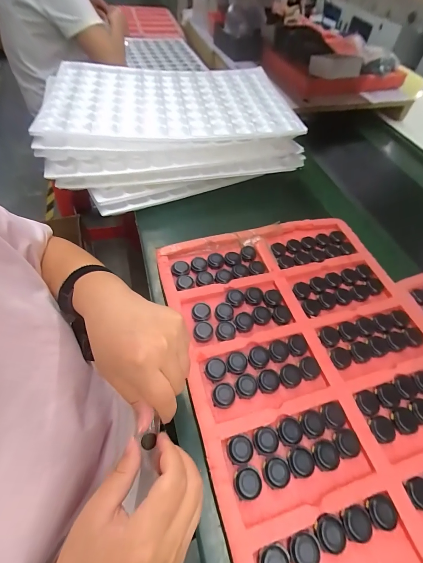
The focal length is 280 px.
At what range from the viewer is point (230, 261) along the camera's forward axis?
48.2cm

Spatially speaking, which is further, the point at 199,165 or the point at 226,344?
the point at 199,165

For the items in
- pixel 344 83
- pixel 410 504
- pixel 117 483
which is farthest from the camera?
pixel 344 83

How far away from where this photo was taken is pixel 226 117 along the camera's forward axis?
0.593 meters

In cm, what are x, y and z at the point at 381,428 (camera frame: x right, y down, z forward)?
(21.2, 18.3, 34.6)

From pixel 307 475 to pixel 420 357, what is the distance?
9.37 inches

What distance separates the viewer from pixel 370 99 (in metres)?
0.867

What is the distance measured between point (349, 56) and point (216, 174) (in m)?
0.600

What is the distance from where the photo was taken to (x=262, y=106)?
2.094ft

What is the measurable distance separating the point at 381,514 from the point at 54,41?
1.285 meters

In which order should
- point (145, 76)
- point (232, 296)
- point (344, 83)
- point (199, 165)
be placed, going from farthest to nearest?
point (344, 83) → point (145, 76) → point (199, 165) → point (232, 296)

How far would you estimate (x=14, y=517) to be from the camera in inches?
7.66

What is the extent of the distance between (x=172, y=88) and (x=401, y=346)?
72.3 centimetres

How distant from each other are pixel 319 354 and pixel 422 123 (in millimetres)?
938

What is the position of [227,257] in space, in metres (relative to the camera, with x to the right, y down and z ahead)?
(0.029, -0.043, 0.489)

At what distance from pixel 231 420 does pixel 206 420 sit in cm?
3.1

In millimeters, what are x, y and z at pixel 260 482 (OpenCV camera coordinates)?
(53, 220, 303)

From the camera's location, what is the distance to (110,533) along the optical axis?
185 mm

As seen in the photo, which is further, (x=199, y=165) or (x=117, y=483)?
(x=199, y=165)

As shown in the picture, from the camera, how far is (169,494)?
19.5 centimetres

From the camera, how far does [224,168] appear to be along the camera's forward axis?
0.571m

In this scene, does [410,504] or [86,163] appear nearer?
[410,504]

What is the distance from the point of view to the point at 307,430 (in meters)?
0.337
